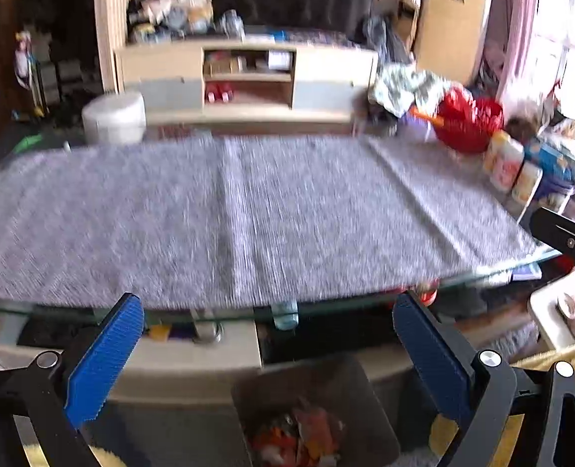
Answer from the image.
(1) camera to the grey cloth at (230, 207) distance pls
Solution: around 42.5cm
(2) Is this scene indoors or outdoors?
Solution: Indoors
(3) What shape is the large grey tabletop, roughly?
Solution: Rectangular
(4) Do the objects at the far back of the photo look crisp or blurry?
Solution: Blurry
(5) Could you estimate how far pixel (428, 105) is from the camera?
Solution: around 158.8cm
